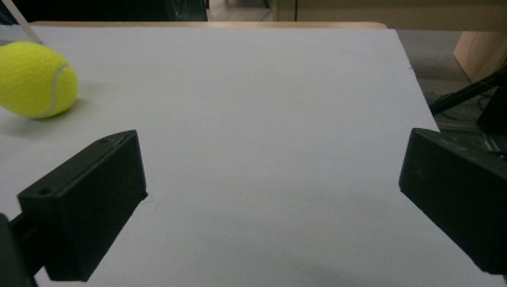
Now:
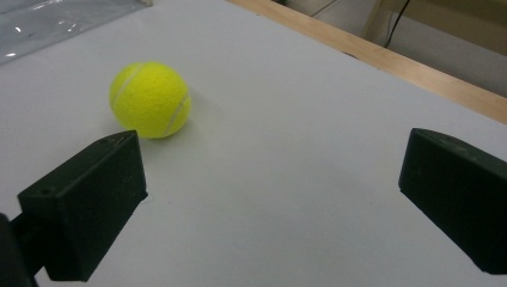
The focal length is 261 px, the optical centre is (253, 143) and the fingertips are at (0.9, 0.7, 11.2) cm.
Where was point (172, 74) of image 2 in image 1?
[46, 49]
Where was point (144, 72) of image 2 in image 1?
[12, 49]
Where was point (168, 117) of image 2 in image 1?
[50, 92]
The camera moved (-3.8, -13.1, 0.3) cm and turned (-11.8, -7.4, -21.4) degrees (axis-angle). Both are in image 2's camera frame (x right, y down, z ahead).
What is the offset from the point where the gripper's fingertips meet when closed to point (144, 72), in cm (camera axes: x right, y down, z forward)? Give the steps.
Same point in image 1: (12, 49)
Lens distortion: small
Without the rotation = (12, 49) rotated by (11.8, 7.4, 21.4) degrees = (101, -85)
Parallax in y = -85 - 72 = -157 px
Pixels from centre = -85 - 143 = -228 px
Depth = (focal length · move down - pixels from centre · move ahead) / parallax = (261 · (-13.1) - (-228) · 0.3) / (-157) = (-3419.1 - (-68.4)) / (-157) = -3350.7 / (-157) = 21.3 cm
Right of the camera = (x - centre x) · depth / focal length = (144 - 253) · 21.3 / 261 = -8.9 cm
Down from the camera = (y - centre y) · depth / focal length = (72 - 143) · 21.3 / 261 = -5.8 cm
Offset = (right, down, depth) - fingertips = (-8.9, -5.8, 21.3) - (0.9, 0.7, 11.2) = (-9.8, -6.5, 10.1) cm
Is that point where the fingertips would close? no
